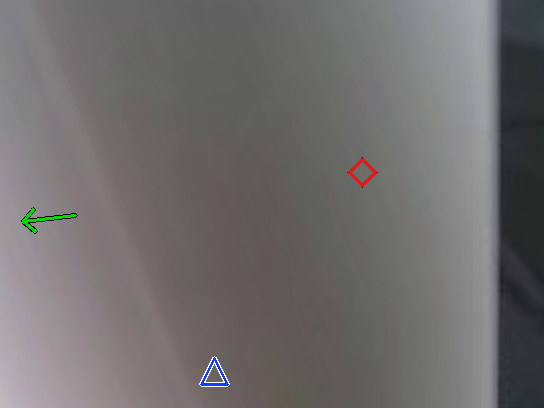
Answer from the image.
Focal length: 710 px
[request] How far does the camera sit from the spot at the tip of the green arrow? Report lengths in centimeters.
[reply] Looks like 4.6 cm.
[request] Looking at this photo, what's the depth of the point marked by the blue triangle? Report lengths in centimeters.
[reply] It's about 5.1 cm away.
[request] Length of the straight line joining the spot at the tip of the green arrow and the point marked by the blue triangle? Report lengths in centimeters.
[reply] My estimate is 1.7 cm.
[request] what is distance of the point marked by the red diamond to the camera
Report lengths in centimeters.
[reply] I'd say 5.0 cm.
